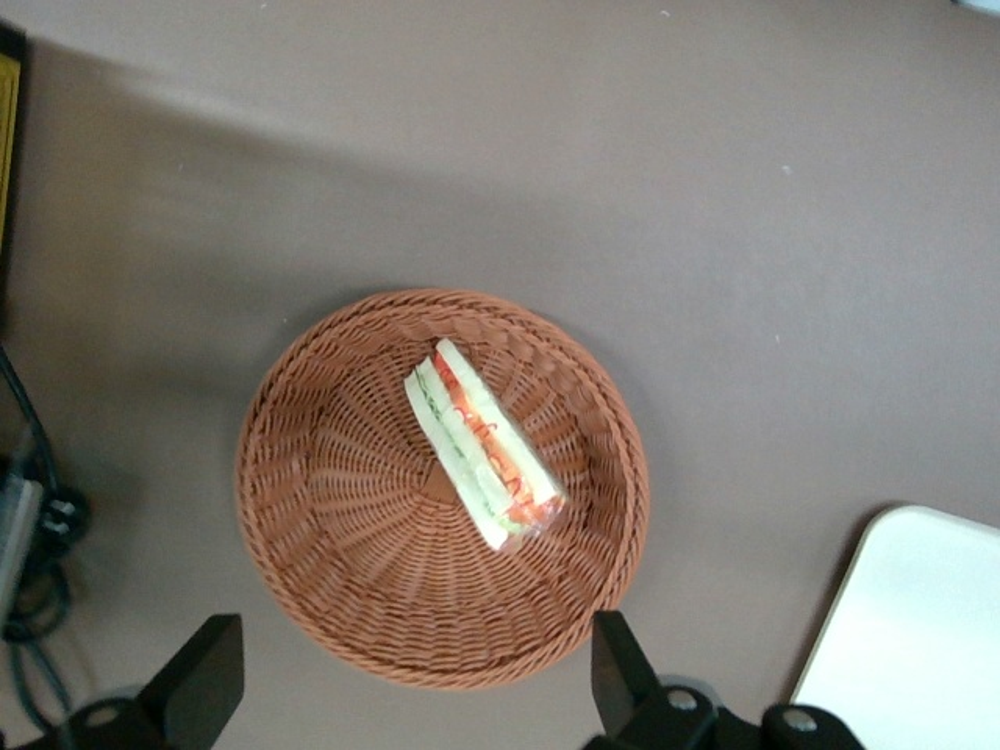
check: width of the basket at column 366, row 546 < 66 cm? yep
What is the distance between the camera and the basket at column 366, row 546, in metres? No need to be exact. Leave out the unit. 0.47
